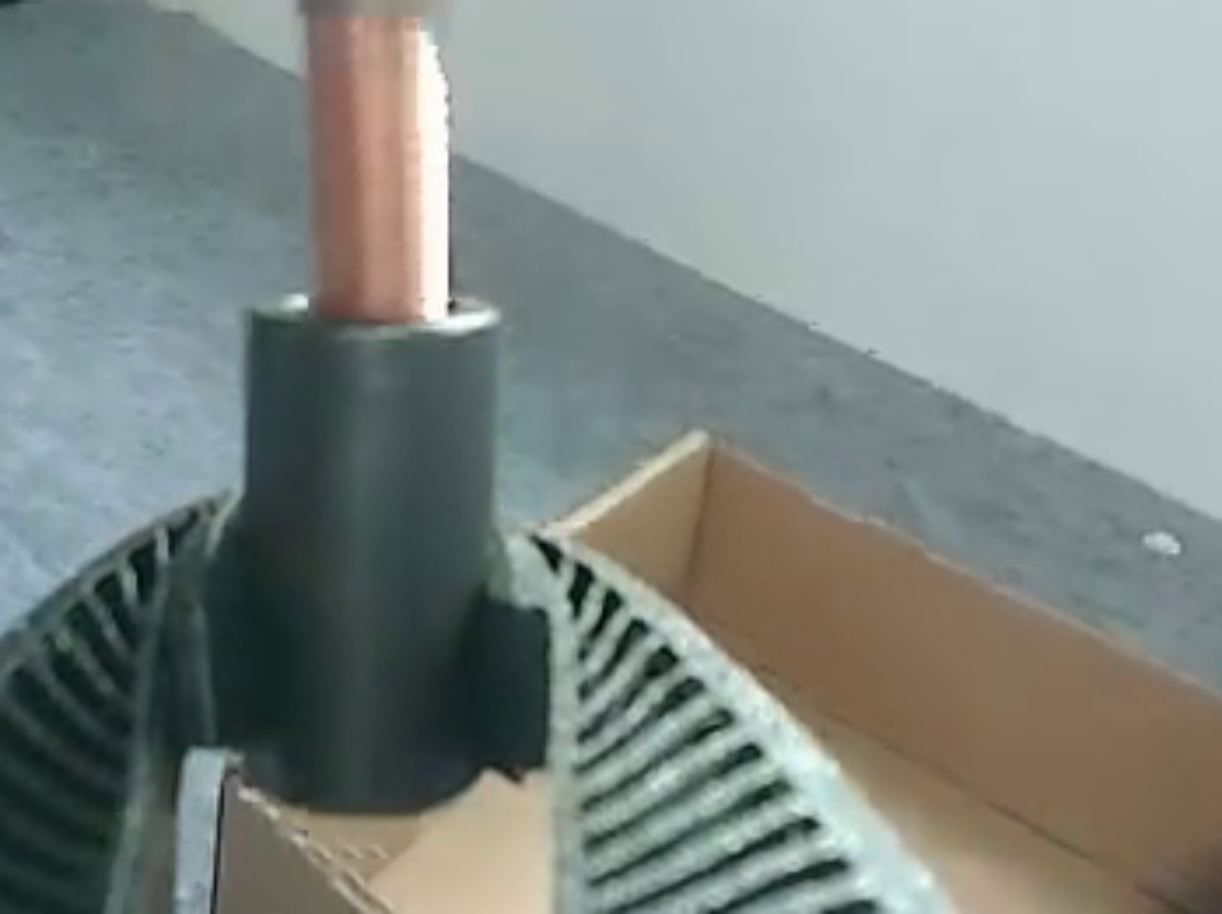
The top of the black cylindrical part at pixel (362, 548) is 17.9cm above the floor.
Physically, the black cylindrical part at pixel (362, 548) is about 3.5cm in length.
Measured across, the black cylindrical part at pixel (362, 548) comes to 2.0cm.
